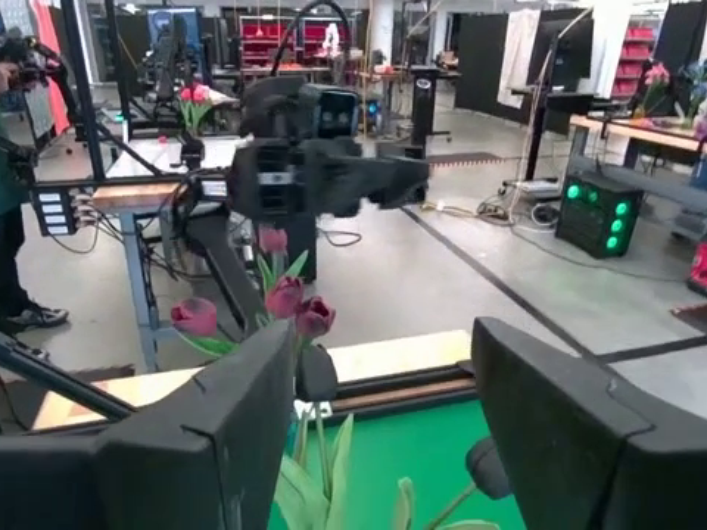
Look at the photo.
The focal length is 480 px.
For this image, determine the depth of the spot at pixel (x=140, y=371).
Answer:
2023 mm or so.
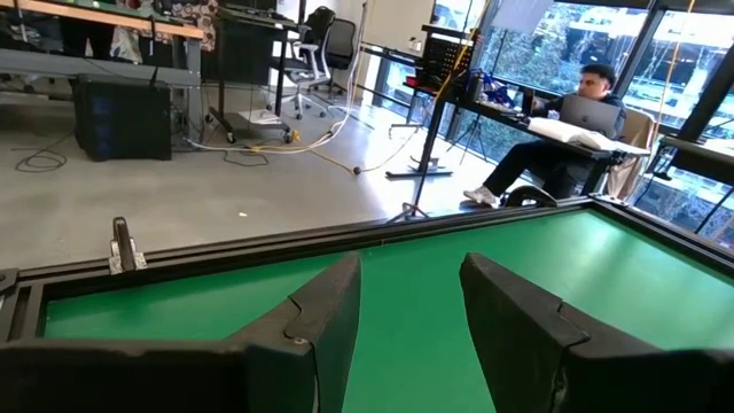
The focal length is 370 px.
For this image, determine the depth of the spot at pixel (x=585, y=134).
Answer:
1867 mm or so.
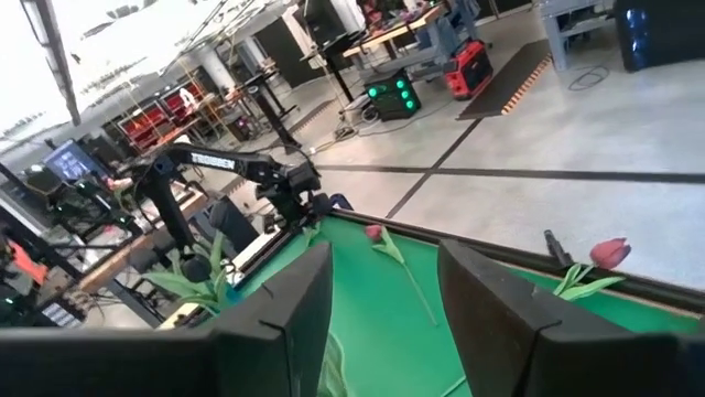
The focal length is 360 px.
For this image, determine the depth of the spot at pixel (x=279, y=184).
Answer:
855 mm or so.
